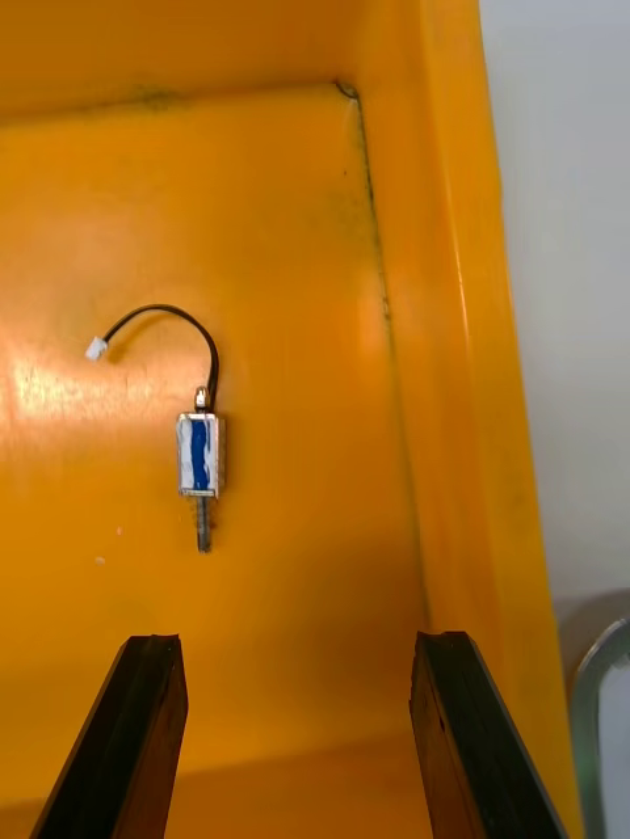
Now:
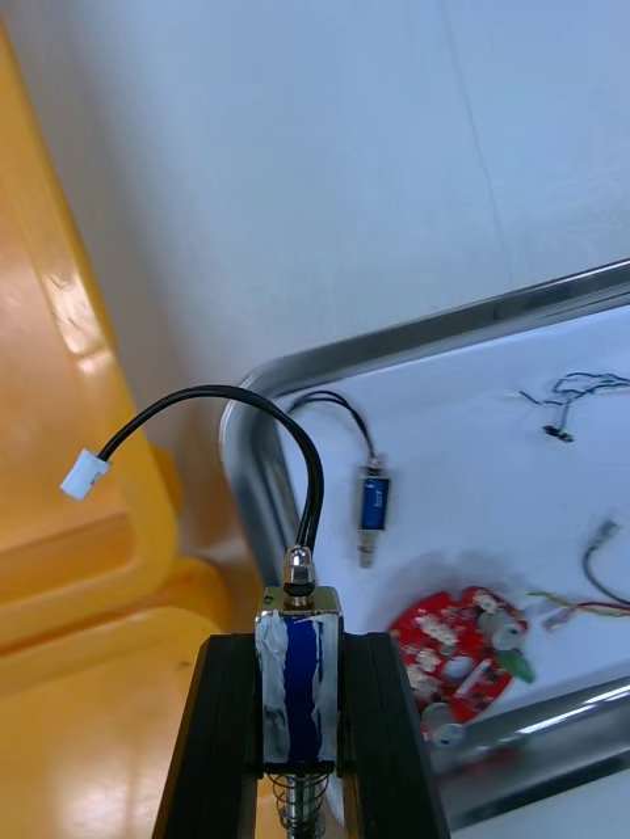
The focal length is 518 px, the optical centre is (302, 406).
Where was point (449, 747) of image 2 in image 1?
out of view
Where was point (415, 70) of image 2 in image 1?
out of view
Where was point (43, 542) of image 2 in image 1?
[306, 759]
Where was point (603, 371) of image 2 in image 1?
out of view
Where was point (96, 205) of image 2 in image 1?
hidden
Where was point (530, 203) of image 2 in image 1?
out of view
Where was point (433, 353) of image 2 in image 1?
out of view
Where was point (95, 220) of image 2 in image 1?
hidden
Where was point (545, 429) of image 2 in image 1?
out of view
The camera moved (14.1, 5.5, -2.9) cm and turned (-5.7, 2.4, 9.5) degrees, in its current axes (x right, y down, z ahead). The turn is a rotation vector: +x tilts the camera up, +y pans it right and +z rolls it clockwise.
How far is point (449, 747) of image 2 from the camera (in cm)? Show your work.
Same point in image 1: out of view, so can't triangulate
Estimated depth ≈ 28.8 cm
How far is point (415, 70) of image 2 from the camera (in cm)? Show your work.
Same point in image 1: out of view, so can't triangulate
Estimated depth ≈ 24.9 cm
